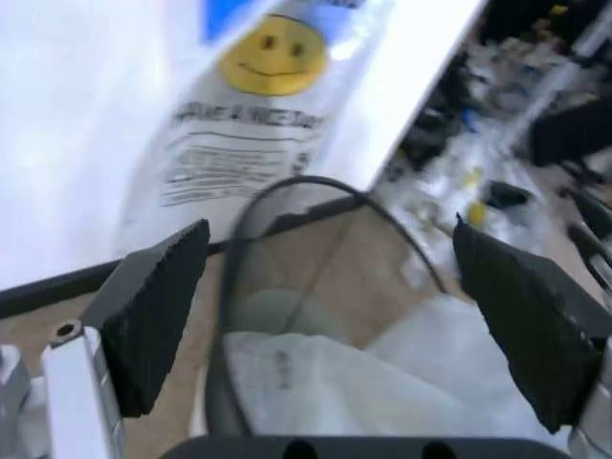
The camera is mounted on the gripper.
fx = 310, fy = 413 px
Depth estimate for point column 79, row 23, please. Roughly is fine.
~284mm.
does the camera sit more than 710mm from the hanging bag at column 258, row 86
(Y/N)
N.
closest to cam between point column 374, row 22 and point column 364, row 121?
Point column 374, row 22.
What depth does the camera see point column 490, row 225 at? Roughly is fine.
~1060mm.
